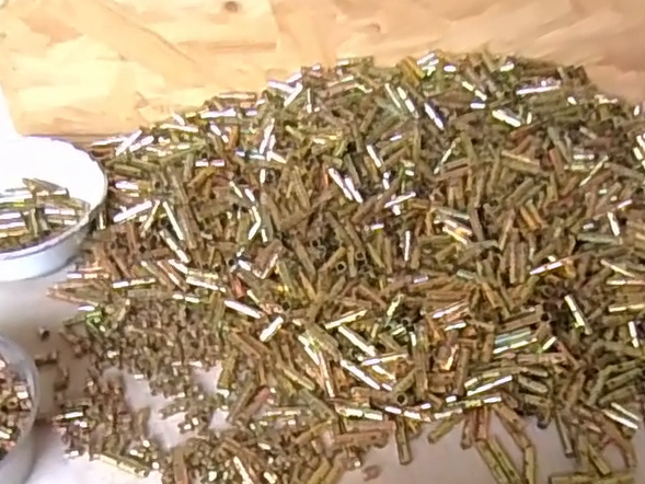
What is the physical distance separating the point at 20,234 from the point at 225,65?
278mm

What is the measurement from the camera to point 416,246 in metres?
0.665

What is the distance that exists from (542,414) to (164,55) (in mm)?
517

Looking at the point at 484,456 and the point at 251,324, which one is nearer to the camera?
the point at 484,456

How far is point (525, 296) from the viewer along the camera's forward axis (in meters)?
0.599

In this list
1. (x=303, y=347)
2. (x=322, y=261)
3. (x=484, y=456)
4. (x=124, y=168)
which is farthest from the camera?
(x=124, y=168)

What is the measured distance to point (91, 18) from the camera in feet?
2.215

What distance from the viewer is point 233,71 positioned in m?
0.732

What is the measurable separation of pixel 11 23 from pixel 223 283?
339 mm

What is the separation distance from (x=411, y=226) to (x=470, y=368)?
188mm

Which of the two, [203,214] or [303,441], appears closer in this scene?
[303,441]

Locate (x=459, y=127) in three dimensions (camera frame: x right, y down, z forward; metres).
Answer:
(0.142, -0.117, 0.692)

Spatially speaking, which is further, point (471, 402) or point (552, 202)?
point (552, 202)

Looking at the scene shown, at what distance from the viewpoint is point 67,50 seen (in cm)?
69.6

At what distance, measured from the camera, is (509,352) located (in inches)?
21.36

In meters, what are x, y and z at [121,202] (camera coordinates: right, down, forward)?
(-0.200, -0.038, 0.657)

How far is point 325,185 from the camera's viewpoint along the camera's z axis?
675 mm

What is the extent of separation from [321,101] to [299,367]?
304mm

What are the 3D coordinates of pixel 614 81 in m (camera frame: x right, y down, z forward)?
(0.337, -0.182, 0.772)

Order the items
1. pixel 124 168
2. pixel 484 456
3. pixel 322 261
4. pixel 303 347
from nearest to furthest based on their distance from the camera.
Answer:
1. pixel 484 456
2. pixel 303 347
3. pixel 322 261
4. pixel 124 168

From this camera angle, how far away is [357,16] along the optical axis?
0.696m

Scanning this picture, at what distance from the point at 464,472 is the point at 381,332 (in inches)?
5.34

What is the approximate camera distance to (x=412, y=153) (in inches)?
27.36
